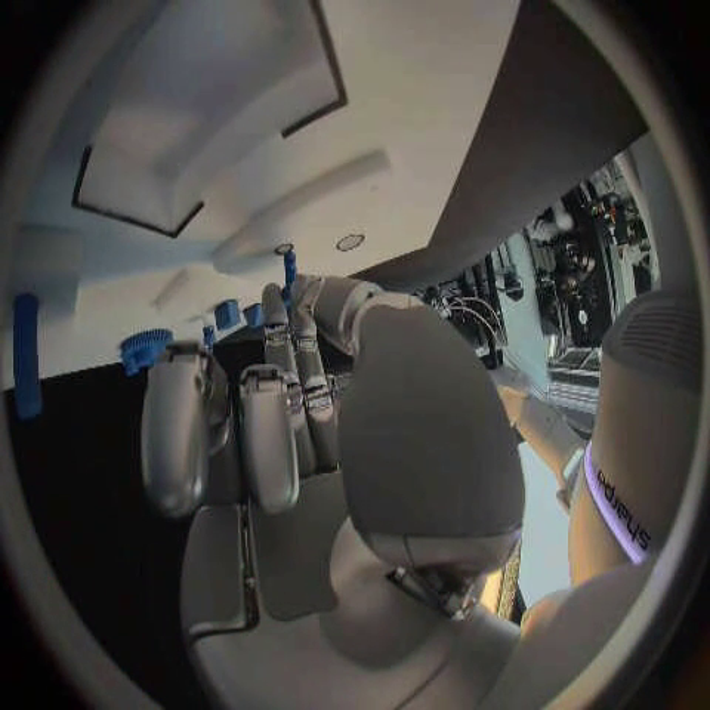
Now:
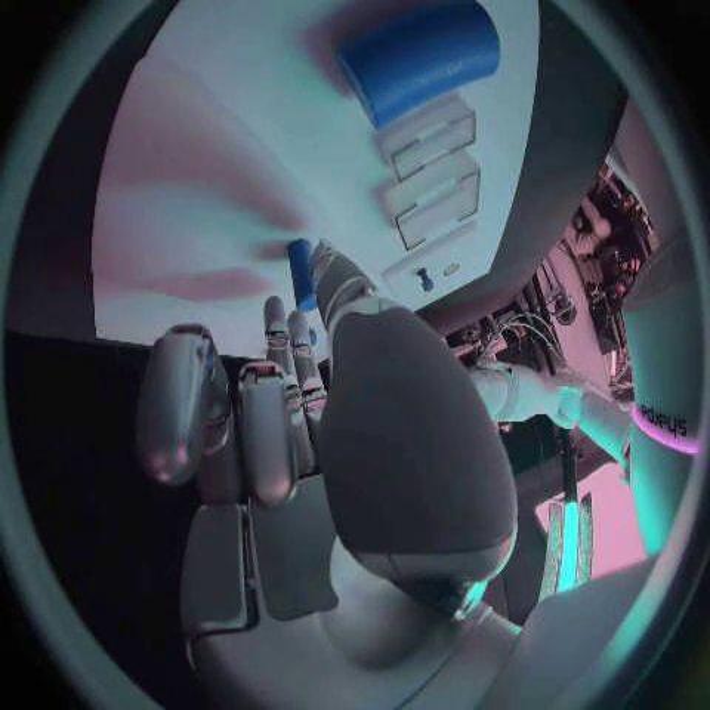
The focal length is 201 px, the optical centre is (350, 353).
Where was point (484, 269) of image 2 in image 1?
[423, 243]
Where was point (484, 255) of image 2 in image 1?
[415, 222]
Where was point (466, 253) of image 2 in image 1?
[376, 217]
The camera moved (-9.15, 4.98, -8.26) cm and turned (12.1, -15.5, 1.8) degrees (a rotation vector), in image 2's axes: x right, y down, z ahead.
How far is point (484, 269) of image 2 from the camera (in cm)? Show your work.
In image 1: (423, 243)
Lens distortion: too large to triangulate
Depth ~ 27.3 cm
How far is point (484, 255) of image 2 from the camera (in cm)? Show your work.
In image 1: (415, 222)
Lens distortion: too large to triangulate
Depth ~ 22.7 cm
